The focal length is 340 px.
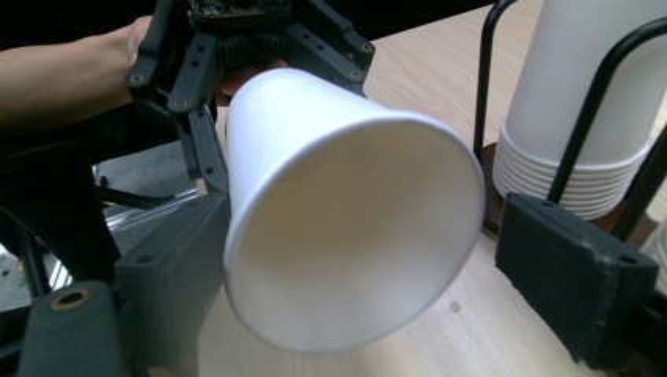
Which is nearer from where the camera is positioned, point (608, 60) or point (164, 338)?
point (164, 338)

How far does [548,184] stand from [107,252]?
20.15 inches

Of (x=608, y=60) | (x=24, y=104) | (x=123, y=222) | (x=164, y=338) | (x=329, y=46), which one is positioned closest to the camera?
(x=164, y=338)

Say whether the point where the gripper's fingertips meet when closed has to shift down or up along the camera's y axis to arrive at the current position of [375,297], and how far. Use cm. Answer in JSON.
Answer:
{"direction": "down", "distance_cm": 2.9}

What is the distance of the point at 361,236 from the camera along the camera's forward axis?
12.1 cm

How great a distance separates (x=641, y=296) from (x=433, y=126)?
49mm

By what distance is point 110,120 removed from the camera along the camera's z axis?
14.16 inches

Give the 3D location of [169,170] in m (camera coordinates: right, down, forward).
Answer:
(-0.724, -0.078, 1.508)

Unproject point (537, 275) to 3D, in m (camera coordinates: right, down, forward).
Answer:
(0.047, 0.020, 0.078)

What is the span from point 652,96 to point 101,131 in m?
0.43

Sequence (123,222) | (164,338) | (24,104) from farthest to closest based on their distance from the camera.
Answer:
1. (123,222)
2. (24,104)
3. (164,338)

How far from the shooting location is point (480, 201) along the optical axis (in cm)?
9.0

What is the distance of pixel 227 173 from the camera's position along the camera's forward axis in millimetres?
122

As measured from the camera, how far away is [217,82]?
16.8cm

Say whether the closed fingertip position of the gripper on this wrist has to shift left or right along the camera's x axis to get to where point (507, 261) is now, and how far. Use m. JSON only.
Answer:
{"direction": "right", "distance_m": 0.036}

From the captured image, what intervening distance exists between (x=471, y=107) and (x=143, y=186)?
1471 mm

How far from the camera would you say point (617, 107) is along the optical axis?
16.1 centimetres

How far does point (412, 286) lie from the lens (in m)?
0.11

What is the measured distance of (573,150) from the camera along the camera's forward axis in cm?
16.2

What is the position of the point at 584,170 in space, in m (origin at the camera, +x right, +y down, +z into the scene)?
(0.134, -0.009, 0.180)

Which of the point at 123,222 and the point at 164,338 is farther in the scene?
the point at 123,222

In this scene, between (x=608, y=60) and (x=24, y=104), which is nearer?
(x=608, y=60)

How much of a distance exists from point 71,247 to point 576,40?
0.53 meters

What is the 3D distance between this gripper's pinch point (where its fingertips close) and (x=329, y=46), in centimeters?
9.7

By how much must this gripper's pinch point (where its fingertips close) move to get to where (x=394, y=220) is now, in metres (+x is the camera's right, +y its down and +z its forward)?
(0.012, 0.005, 0.003)

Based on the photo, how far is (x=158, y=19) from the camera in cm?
15.7

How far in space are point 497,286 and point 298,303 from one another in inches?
5.74
